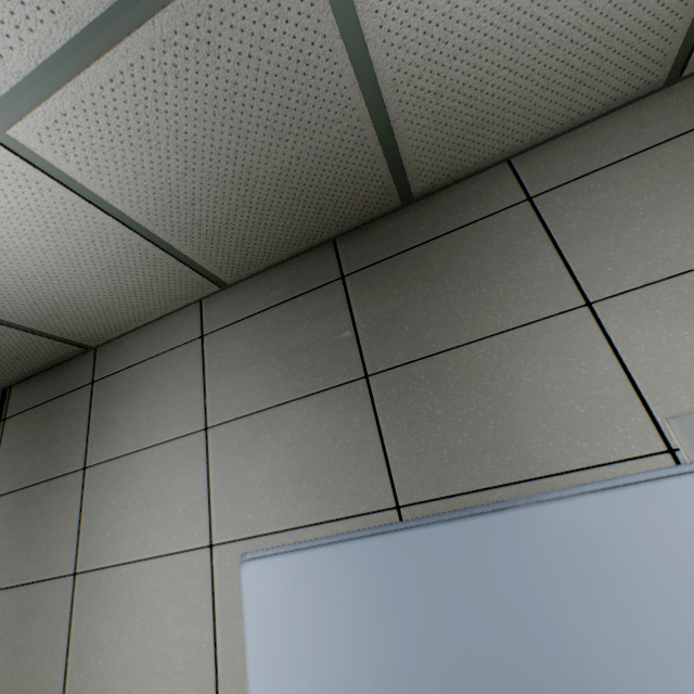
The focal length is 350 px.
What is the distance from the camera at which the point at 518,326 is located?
1.24m

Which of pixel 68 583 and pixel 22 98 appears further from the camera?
pixel 68 583

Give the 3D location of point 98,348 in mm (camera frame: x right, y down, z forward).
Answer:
(-1520, 10, 2119)

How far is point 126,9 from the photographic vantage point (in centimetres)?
82

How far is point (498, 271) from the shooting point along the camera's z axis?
1324 mm

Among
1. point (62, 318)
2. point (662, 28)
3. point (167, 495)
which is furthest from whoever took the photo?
point (62, 318)

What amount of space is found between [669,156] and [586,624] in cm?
149

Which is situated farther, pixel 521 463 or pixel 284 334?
pixel 284 334

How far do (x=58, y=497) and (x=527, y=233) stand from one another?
8.57 feet

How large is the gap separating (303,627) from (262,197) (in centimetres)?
145

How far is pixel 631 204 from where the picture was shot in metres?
1.22

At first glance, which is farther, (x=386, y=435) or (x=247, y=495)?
(x=247, y=495)

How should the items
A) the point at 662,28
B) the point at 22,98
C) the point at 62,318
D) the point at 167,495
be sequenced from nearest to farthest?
the point at 22,98
the point at 662,28
the point at 167,495
the point at 62,318

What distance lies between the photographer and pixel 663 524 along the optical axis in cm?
85

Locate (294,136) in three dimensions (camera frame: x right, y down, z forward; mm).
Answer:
(-176, -705, 1159)

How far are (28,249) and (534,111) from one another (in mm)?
1981

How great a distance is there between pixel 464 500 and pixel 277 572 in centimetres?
64

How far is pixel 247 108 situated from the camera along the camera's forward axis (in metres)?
1.05

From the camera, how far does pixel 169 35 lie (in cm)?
86

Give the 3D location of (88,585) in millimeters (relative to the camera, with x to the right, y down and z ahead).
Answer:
(-1197, 1102, 1606)

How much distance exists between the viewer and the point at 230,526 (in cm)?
142

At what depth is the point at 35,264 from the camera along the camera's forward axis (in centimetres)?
143

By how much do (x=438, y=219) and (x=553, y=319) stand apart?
63cm
